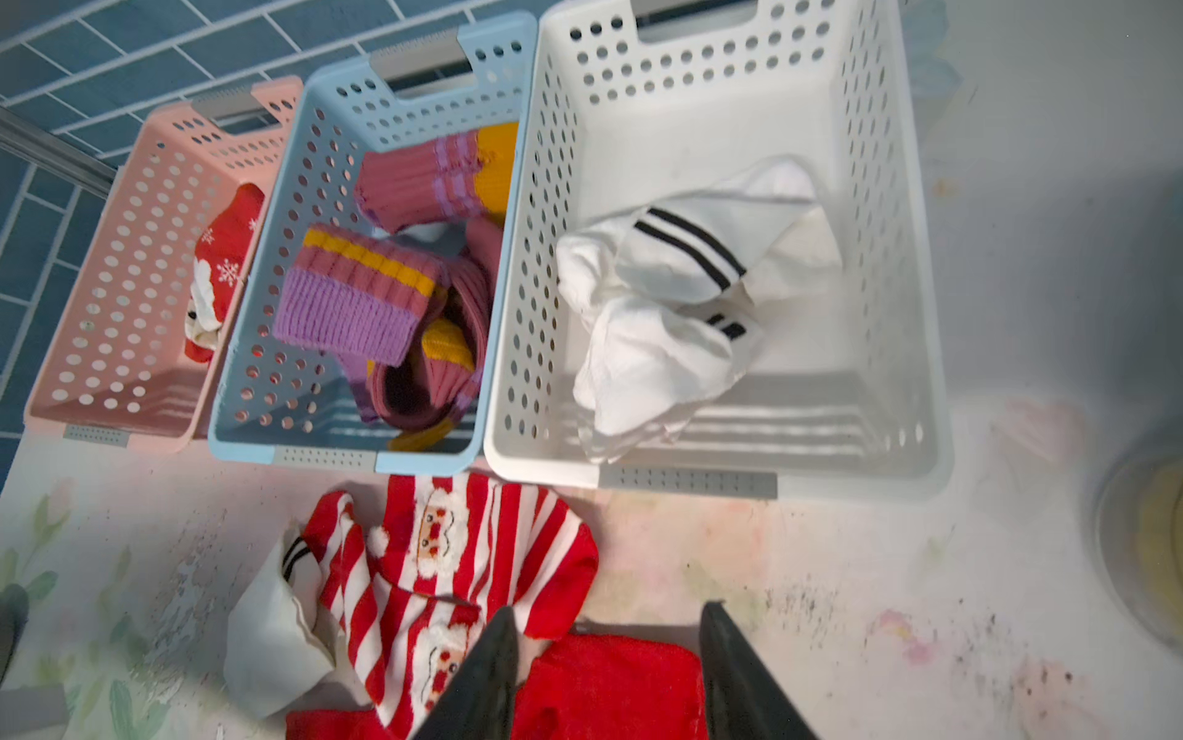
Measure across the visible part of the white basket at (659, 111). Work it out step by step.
Physical span ≈ 21.2 cm
Opposite edges: (512, 248), (928, 248)
Span in the image = 928 - 512 = 416 px
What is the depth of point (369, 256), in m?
0.257
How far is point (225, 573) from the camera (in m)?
0.359
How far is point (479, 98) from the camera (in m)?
0.346
